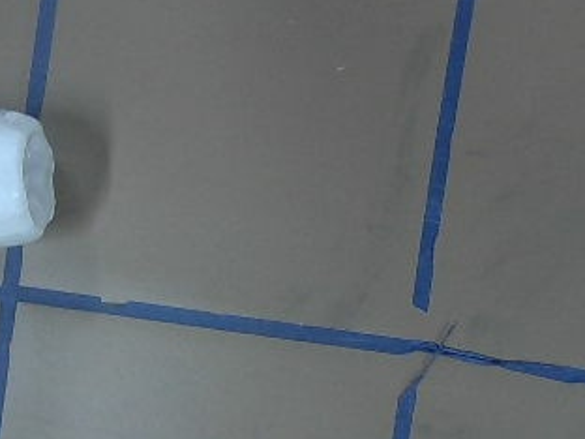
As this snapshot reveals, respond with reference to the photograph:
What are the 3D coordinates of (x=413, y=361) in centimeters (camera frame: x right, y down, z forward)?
(7.2, 8.4, 51.0)

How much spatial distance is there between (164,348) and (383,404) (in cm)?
13.5

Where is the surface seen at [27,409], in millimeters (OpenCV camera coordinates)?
(-158, 114, 517)

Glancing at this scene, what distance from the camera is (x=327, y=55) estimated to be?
52.2 centimetres

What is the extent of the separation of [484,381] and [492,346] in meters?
0.022

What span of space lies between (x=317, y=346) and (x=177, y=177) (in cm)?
13.0

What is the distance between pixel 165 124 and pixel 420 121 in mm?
150

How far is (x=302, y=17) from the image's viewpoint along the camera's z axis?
52.4cm

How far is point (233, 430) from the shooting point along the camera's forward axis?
512 millimetres

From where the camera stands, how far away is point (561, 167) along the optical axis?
514mm

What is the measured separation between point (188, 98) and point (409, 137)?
0.132m

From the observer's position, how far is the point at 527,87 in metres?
0.517

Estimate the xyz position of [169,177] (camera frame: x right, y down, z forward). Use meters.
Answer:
(-0.073, -0.025, 0.522)

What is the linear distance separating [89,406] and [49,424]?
0.086 feet

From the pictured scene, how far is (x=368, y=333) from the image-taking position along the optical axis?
51.2cm

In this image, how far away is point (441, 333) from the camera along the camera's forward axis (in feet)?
1.676

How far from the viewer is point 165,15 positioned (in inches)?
20.76

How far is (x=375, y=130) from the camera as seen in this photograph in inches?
20.42
